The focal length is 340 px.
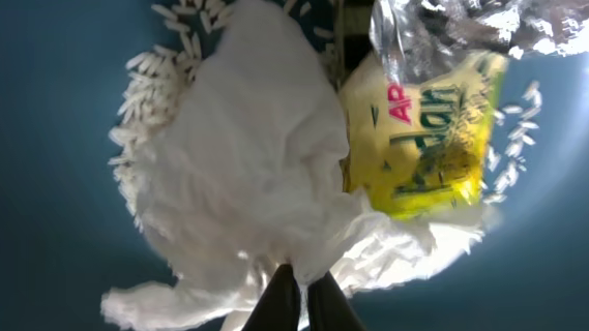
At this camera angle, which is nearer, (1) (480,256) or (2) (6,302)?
(2) (6,302)

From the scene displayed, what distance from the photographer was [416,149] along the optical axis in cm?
9.7

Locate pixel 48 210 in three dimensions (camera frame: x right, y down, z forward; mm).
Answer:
(-62, 11, 85)

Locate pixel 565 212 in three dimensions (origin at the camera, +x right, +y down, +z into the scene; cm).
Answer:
(9.9, 1.7, 11.9)

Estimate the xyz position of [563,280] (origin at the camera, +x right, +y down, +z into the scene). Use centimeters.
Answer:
(9.8, 4.2, 11.9)

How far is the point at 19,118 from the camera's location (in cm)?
7.3

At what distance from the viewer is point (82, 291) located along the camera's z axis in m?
0.095

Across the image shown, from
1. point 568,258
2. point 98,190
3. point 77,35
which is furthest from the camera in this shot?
point 568,258

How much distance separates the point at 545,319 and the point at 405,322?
0.050 m

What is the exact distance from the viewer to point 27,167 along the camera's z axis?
7.8 centimetres

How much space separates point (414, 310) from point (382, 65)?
109 mm

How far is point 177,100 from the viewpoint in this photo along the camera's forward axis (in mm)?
98

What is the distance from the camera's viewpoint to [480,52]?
0.083 m

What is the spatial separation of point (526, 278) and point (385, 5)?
0.385ft

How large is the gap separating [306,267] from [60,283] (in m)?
0.065

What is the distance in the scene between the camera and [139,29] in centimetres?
8.7

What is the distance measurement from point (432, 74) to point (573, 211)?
0.273 ft

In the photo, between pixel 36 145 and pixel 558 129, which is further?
pixel 558 129

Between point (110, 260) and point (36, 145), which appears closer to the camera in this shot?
point (36, 145)

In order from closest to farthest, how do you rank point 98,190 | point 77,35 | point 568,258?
point 77,35 < point 98,190 < point 568,258

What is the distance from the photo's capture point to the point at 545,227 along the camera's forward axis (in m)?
0.124

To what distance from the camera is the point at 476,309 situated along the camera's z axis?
0.133 m
